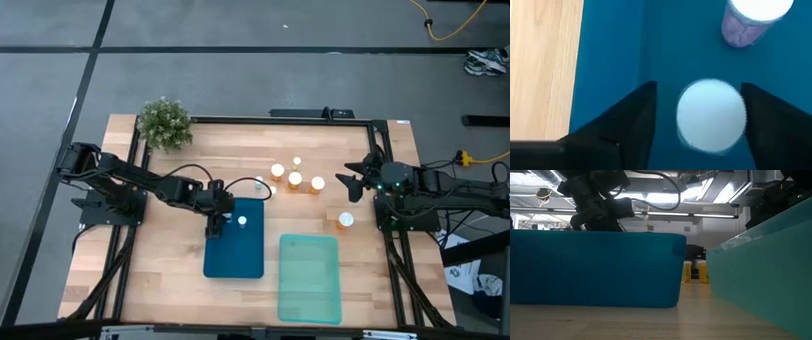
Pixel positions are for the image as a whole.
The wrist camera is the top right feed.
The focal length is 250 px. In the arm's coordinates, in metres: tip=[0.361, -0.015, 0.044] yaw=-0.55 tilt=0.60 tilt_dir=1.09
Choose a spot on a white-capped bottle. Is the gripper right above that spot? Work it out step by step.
White-capped bottle: pixel (711, 115)
Going straight down, the gripper lands at: (700, 95)
Gap right in the image ≈ 0.004 m
Gap up in the image ≈ -0.010 m
Image right, in the arm's axes = (cos(yaw), sin(yaw)) = (cos(-0.55), sin(-0.55)) = (0.853, -0.523)
Image up, in the arm's axes = (-sin(yaw), cos(yaw)) = (0.523, 0.853)
Move = gap right * image right + gap up * image up = 0.004 * (0.853, -0.523) + (-0.010) * (0.523, 0.853) = (-0.002, -0.011) m
Goal = tip + move = (0.361, -0.015) + (-0.002, -0.011) = (0.359, -0.026) m
Distance to move = sqrt((-0.002)^2 + (-0.011)^2) = 0.011 m
Lined up (within 0.02 m)? 0.011 < 0.02, so yes
